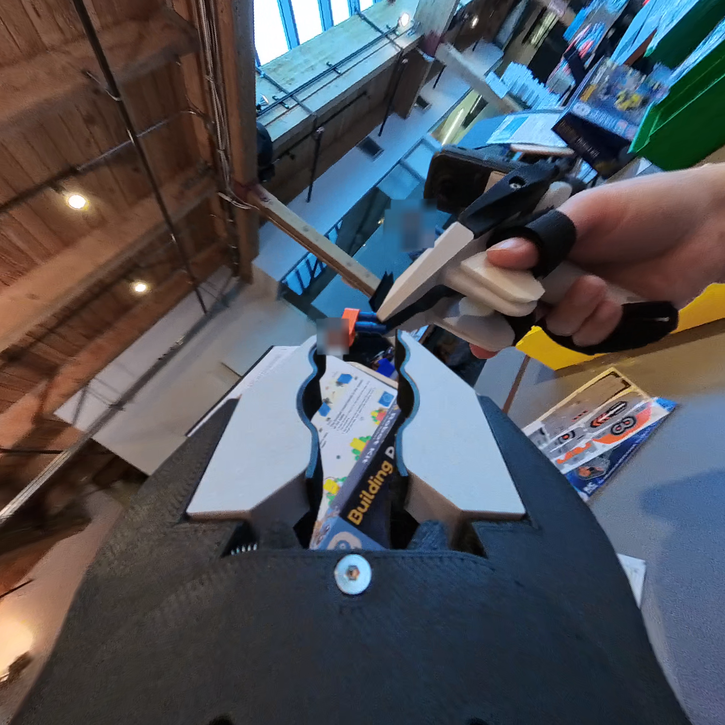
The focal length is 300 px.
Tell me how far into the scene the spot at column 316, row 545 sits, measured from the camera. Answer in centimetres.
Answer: 38.6 cm
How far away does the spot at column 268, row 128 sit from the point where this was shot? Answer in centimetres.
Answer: 362.8 cm
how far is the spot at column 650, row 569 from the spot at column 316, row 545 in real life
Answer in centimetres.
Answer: 34.3 cm
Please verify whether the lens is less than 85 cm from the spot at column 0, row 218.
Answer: no
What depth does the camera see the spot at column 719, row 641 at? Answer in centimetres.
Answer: 22.2 cm
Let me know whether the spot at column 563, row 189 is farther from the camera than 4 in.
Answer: yes
